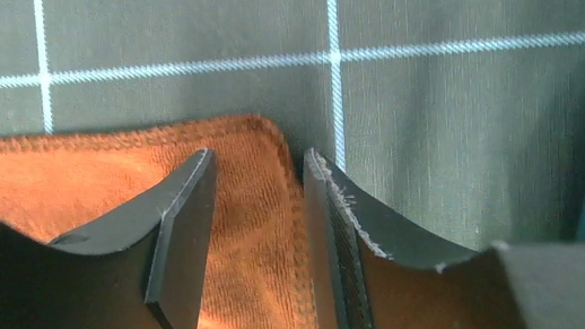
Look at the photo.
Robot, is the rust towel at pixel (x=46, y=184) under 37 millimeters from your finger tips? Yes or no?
No
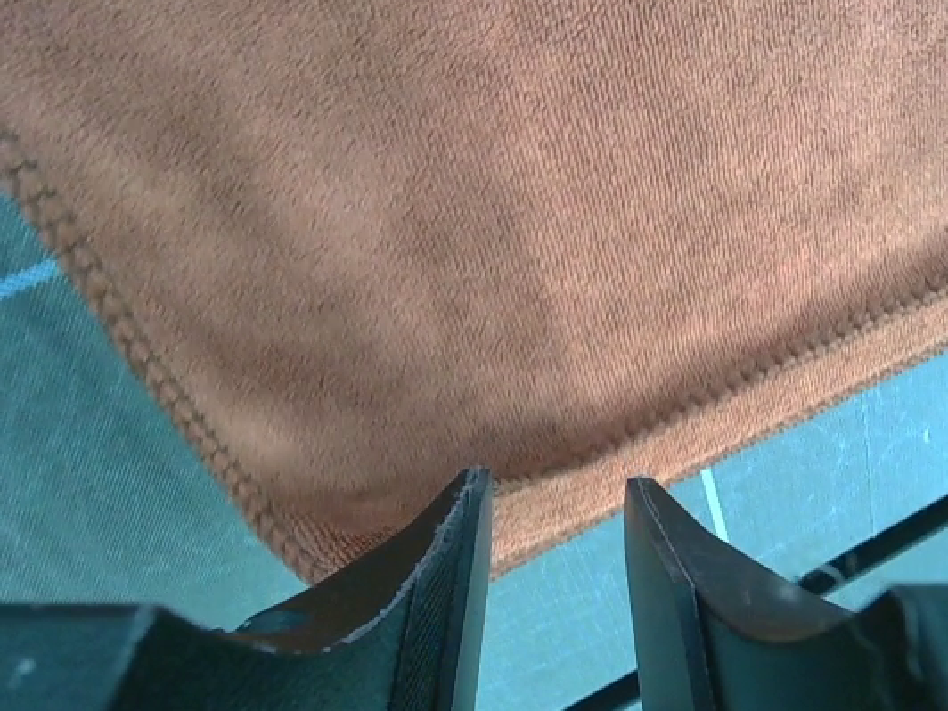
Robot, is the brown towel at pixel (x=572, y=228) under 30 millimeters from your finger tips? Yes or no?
No
